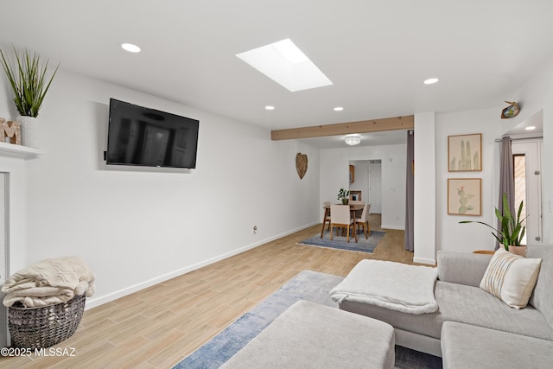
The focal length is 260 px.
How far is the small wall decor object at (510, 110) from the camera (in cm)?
307.4
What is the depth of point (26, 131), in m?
2.16
